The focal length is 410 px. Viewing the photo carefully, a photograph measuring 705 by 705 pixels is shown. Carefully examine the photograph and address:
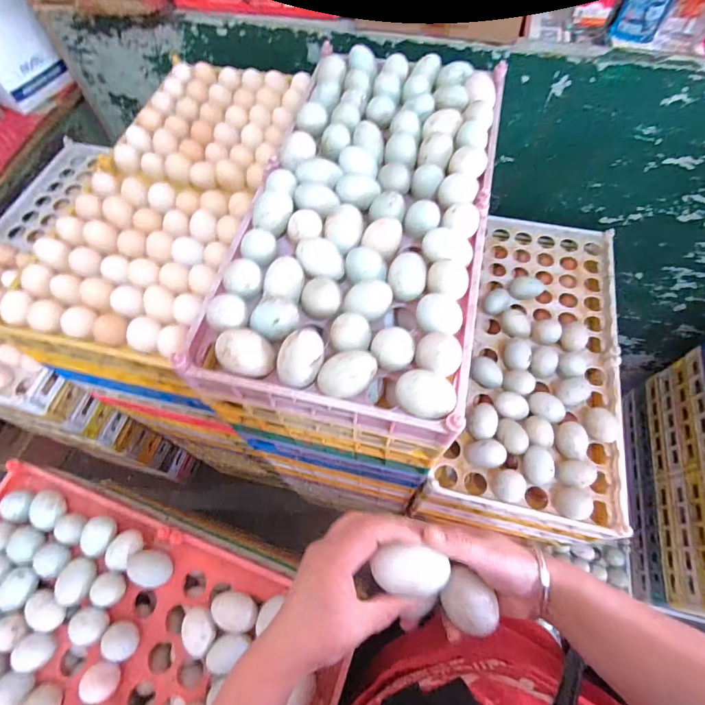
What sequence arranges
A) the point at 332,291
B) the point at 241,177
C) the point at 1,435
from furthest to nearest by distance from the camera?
the point at 1,435 > the point at 241,177 > the point at 332,291

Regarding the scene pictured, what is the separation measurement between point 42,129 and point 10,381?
585mm

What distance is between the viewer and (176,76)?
708mm

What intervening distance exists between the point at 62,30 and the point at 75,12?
0.066 metres

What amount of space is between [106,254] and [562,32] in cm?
80.1

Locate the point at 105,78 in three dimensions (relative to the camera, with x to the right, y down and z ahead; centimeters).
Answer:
(-53.5, -59.5, 88.1)

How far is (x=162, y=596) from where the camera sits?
1.902ft

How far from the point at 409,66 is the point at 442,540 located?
0.650 meters

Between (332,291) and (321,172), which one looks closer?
(332,291)

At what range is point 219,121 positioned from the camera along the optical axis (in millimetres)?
672

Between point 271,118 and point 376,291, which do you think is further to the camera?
point 271,118

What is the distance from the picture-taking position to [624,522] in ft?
1.921

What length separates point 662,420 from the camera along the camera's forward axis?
1051 millimetres

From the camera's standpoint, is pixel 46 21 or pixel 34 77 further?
pixel 34 77

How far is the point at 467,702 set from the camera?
284mm

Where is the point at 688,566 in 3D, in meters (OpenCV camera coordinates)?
(0.731, 0.464, 0.882)

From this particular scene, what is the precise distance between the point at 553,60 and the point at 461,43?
14.4 cm

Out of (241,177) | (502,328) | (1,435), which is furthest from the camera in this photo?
(1,435)

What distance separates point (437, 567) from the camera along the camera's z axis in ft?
1.042

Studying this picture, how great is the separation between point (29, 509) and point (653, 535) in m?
1.307

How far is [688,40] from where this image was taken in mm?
635

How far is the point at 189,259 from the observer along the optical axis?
538mm

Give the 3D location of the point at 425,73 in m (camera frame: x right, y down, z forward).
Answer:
(0.108, -0.414, 0.603)
